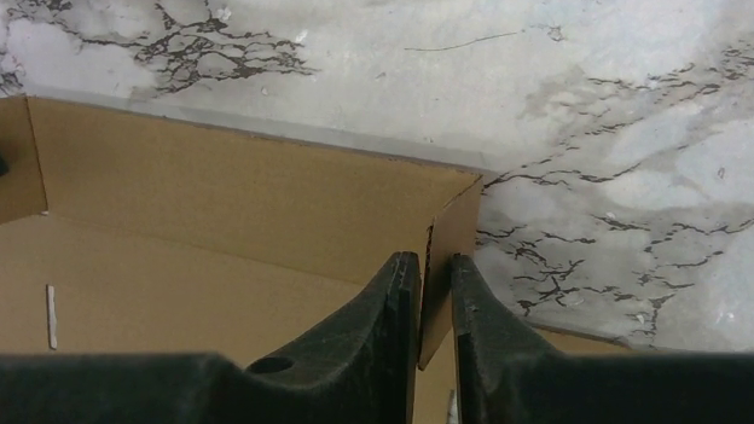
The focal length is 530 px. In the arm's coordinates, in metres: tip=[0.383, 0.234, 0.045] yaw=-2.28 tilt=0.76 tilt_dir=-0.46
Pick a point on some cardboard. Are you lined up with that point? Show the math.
Cardboard: pixel (202, 232)
Spot straight below the gripper: (434, 265)
Error right in the image: about -0.094 m
Error up in the image: about 0.002 m
Image right, in the arm's axes = (cos(yaw), sin(yaw)) = (cos(-2.28), sin(-2.28)) = (-0.651, -0.759)
Image up, in the arm's axes = (-sin(yaw), cos(yaw)) = (0.759, -0.651)
Move = error right * image right + error up * image up = -0.094 * (-0.651, -0.759) + 0.002 * (0.759, -0.651) = (0.063, 0.070) m
Goal = tip + move = (0.383, 0.234) + (0.063, 0.070) = (0.446, 0.304) m
Length of the move = sqrt(0.063^2 + 0.070^2) = 0.094 m
Lined up (within 0.02 m)? 0.094 >= 0.02, so no
